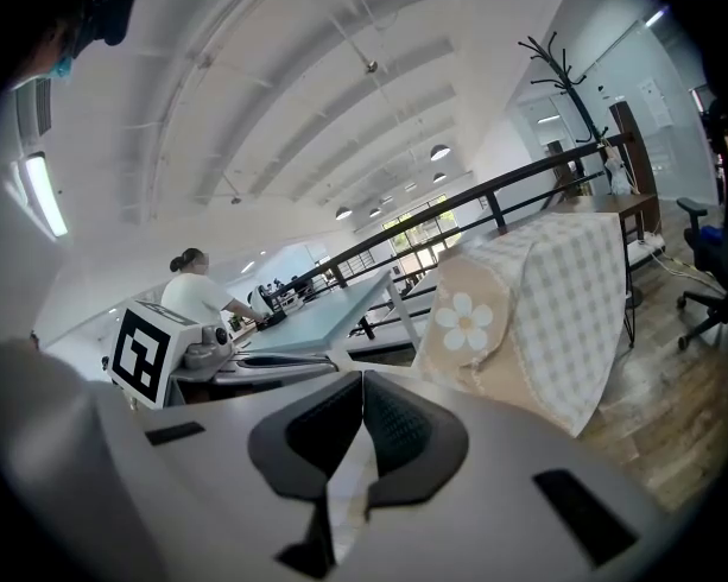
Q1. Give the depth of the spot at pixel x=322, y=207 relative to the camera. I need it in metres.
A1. 5.983 m

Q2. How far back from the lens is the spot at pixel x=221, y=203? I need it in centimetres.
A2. 328.9 cm

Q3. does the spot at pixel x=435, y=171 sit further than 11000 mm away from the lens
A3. no

